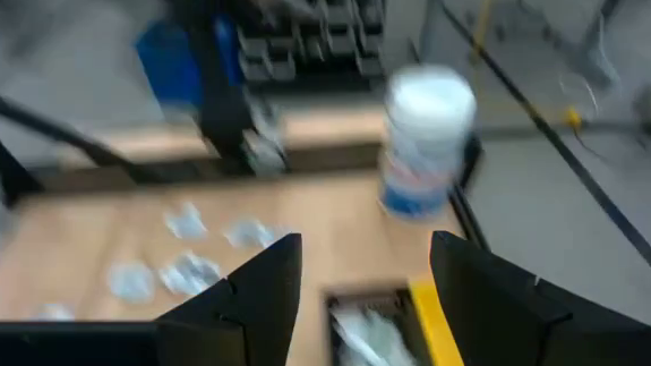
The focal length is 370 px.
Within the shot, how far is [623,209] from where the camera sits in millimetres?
1765

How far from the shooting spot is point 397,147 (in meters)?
0.51

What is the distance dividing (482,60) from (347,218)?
9.211 feet

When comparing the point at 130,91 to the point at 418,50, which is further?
the point at 418,50

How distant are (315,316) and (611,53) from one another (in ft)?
11.47

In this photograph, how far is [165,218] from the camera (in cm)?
61.7

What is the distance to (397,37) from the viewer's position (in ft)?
10.33

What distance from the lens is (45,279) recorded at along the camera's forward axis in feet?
1.78

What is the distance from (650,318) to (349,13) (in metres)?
2.11

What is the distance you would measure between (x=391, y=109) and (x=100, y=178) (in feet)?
1.77

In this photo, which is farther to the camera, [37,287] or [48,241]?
[48,241]

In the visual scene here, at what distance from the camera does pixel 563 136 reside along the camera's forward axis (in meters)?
2.20

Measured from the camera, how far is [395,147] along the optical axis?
51.4 cm

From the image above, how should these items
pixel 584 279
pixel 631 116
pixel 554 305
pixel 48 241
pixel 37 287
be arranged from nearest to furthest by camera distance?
pixel 554 305, pixel 37 287, pixel 48 241, pixel 584 279, pixel 631 116

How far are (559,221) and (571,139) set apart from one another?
713 millimetres

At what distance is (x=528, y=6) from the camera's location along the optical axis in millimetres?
3625

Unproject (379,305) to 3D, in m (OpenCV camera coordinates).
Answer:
(0.069, 0.156, 0.463)

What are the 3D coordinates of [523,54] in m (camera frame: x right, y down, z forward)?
(1.616, -1.043, 2.945)

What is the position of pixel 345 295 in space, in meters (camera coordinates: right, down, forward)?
(0.025, 0.140, 0.455)

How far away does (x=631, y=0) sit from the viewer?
11.573 ft

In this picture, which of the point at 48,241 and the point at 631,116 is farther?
the point at 631,116

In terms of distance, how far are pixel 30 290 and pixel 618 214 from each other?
7.301 ft

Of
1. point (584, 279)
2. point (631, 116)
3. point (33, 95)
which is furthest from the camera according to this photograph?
point (33, 95)
